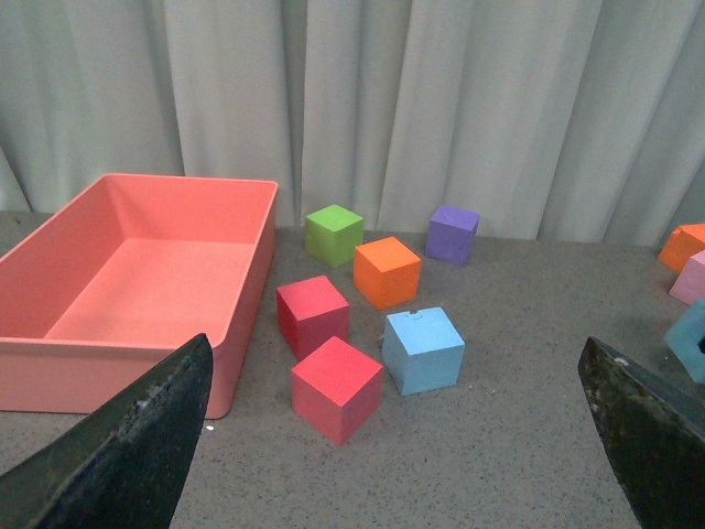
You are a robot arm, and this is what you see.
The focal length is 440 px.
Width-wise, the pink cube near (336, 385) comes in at 8.3 centimeters.
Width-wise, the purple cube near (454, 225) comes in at 6.6 centimeters.
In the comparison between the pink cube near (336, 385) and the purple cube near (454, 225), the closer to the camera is the pink cube.
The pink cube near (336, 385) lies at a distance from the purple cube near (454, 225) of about 33.4 centimeters.
